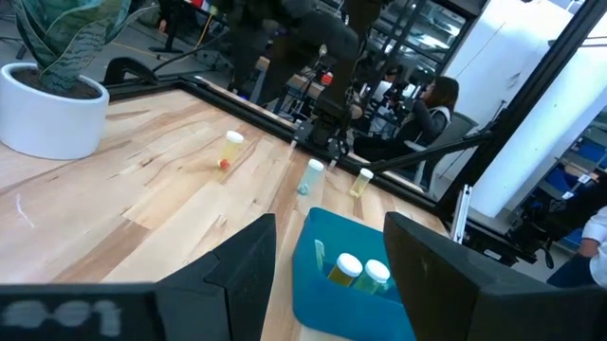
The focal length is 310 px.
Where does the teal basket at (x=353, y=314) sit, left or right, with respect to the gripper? Right.
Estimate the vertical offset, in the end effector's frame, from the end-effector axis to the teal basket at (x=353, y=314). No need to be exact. 0.18 m down.
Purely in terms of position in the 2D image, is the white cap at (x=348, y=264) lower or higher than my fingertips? Lower.
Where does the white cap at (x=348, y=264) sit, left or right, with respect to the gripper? Right.
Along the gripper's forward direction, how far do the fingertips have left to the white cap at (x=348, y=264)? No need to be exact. 0.17 m.
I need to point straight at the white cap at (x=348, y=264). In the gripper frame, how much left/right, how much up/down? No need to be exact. 0.03 m right and 0.14 m down.
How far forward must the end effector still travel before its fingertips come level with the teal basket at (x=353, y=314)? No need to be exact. 0.14 m.
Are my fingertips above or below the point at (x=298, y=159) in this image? Below.
